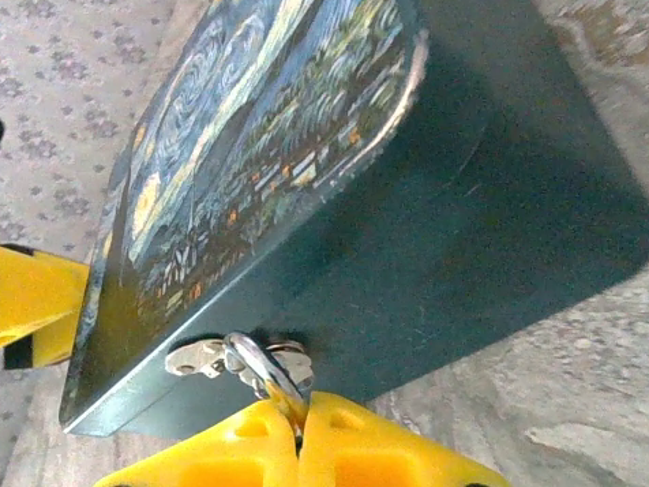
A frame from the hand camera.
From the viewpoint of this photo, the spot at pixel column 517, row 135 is 85 millimeters away.
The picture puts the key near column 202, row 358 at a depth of 123 millimeters.
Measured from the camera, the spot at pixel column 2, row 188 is 656 millimeters away.
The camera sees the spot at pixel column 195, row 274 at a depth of 117 millimeters.
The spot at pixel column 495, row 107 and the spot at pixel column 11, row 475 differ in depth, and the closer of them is the spot at pixel column 495, row 107.
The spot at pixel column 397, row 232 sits 93 millimeters from the camera.
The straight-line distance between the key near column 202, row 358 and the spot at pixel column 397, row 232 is 58 millimeters.
